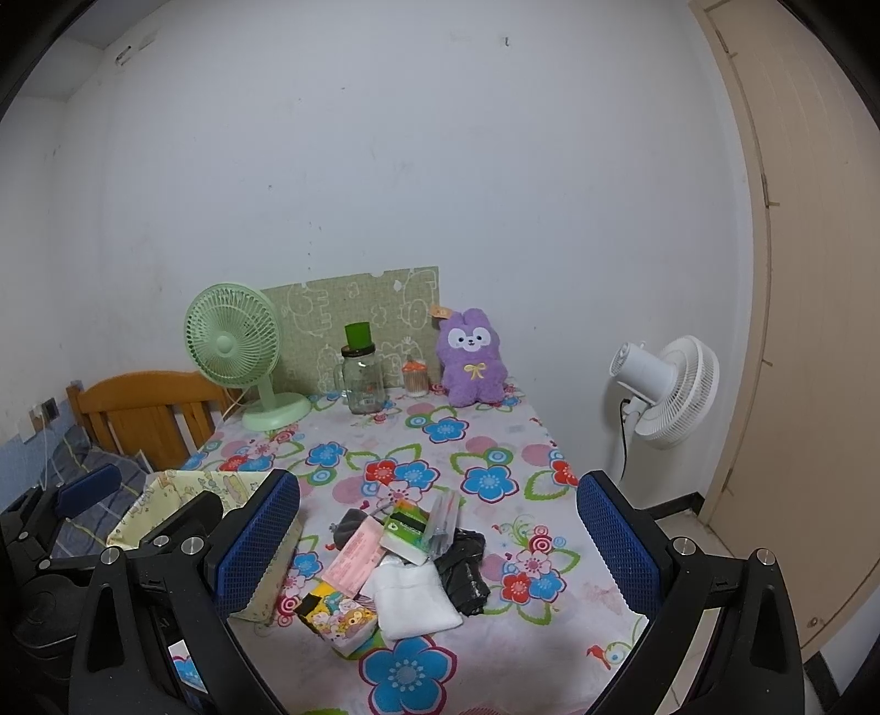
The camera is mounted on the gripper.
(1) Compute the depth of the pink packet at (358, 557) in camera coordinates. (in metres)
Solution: About 0.311 m.
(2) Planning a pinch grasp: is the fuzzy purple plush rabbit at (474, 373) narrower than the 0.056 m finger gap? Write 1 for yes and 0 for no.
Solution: 0
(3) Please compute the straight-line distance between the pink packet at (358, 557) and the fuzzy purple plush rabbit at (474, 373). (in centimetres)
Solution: About 45.2 cm.
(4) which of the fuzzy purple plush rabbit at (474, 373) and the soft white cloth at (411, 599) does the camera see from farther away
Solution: The fuzzy purple plush rabbit.
